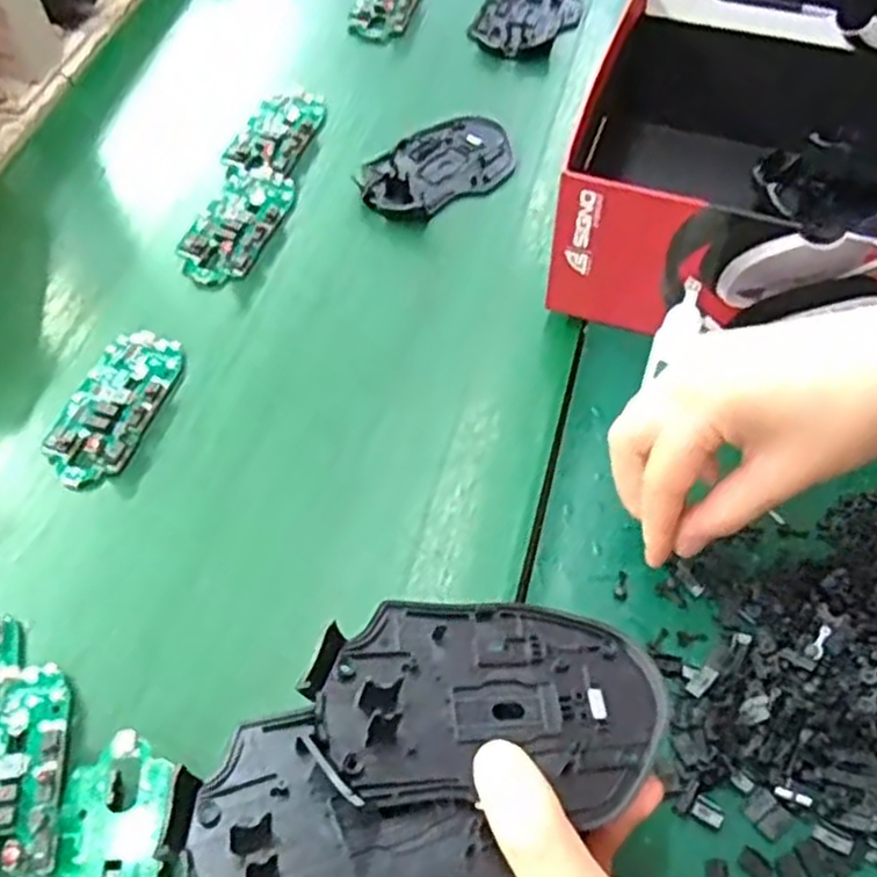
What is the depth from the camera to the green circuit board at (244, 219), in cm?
51.5
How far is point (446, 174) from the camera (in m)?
0.538
